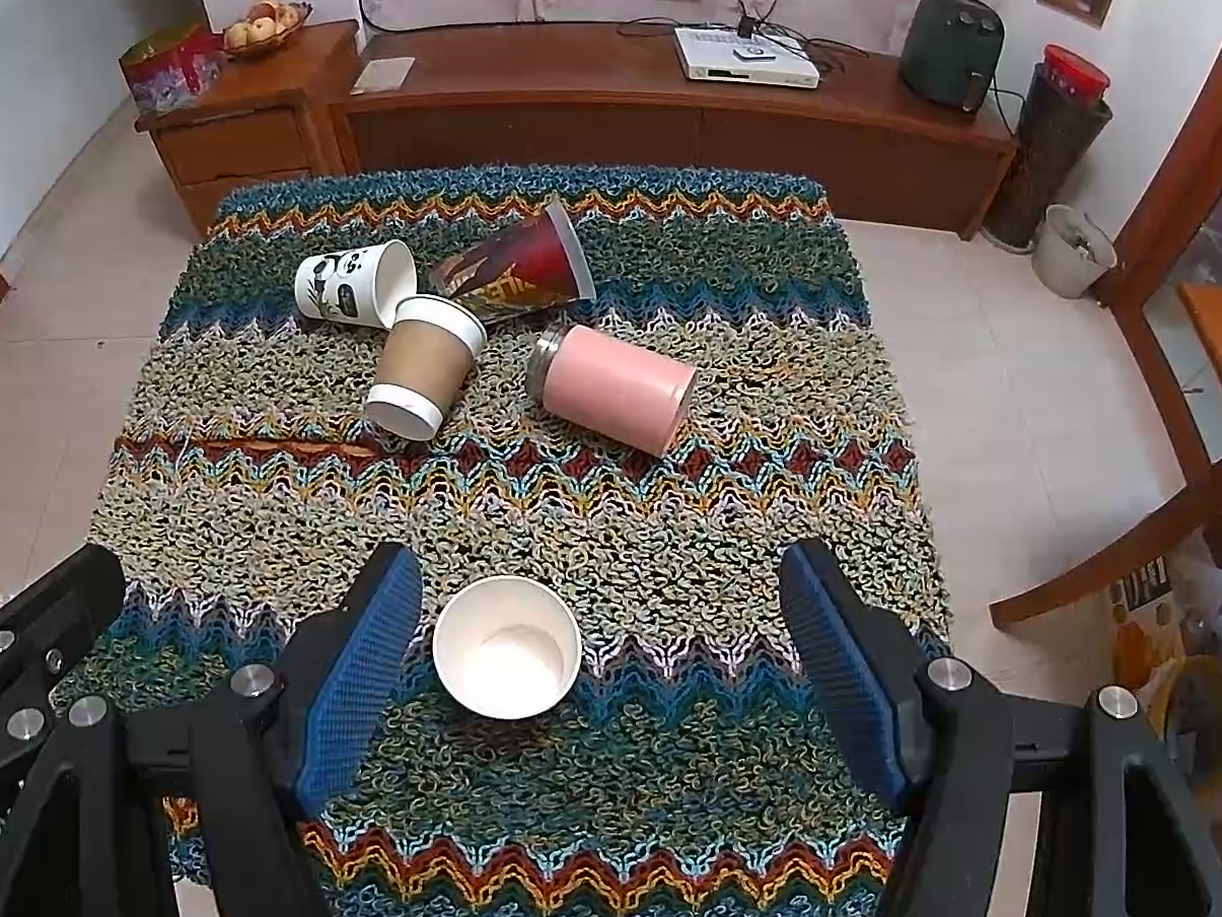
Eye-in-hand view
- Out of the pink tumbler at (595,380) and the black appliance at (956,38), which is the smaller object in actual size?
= pink tumbler
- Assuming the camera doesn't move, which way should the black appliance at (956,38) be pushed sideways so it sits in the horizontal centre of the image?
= left
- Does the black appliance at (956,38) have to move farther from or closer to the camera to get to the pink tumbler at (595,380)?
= closer
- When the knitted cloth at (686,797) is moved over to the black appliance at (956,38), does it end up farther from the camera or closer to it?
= farther
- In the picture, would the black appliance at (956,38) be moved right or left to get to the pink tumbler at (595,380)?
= left
